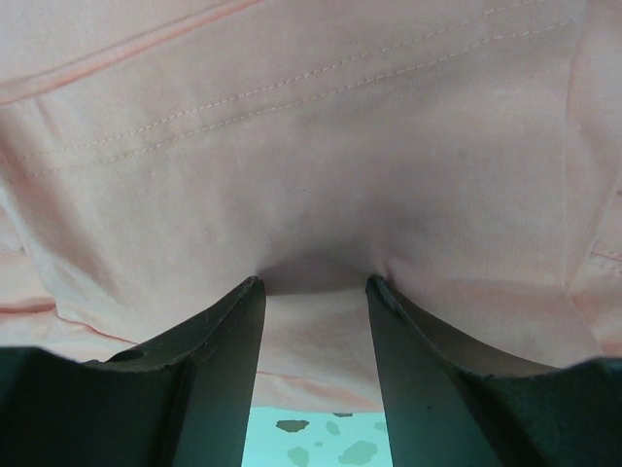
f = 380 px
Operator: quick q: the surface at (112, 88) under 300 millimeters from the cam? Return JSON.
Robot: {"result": true}
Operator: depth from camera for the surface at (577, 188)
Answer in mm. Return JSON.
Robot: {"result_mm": 125}
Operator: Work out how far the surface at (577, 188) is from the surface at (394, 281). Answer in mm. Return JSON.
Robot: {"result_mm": 70}
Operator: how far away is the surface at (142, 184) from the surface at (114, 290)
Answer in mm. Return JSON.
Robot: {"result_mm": 56}
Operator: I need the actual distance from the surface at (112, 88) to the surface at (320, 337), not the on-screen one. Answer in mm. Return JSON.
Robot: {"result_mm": 126}
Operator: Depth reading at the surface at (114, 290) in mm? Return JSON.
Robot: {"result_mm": 169}
